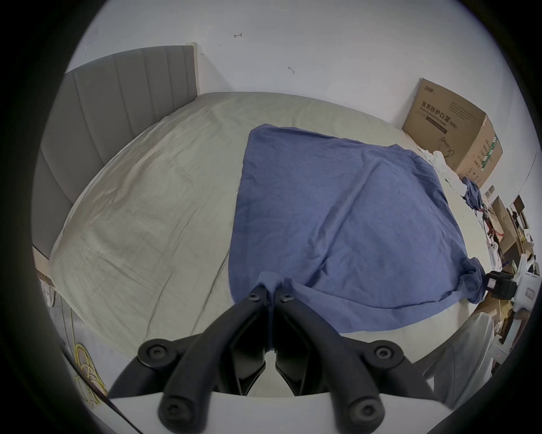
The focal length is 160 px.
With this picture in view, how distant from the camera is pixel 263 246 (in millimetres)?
196

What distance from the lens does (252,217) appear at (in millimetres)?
222

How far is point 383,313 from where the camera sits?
146 mm

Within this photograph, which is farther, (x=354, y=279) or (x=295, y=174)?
(x=295, y=174)

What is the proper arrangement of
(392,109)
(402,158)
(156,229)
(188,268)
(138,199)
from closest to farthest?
(188,268), (156,229), (138,199), (402,158), (392,109)

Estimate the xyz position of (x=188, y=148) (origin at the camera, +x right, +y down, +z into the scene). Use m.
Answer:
(-0.195, -0.164, 0.326)

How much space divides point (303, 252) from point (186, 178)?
0.236 metres

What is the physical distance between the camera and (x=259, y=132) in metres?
0.379

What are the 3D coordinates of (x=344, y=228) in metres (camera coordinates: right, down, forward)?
(0.110, 0.016, 0.224)

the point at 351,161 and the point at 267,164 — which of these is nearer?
the point at 267,164

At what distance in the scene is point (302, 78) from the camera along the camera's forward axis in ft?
2.382

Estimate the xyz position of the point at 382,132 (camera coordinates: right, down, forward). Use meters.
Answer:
(0.554, -0.424, 0.596)

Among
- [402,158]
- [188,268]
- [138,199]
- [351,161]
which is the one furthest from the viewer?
[402,158]

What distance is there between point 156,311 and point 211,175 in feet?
0.762

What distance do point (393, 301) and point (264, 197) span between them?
245mm

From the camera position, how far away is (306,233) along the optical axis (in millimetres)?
212

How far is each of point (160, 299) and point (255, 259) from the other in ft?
0.417

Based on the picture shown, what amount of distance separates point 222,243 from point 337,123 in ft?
1.942

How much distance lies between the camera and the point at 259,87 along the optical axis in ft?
2.585

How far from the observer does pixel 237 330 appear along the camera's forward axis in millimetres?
60

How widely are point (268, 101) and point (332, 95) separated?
0.500 meters

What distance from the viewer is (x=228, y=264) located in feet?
0.586

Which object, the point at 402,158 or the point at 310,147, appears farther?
the point at 402,158
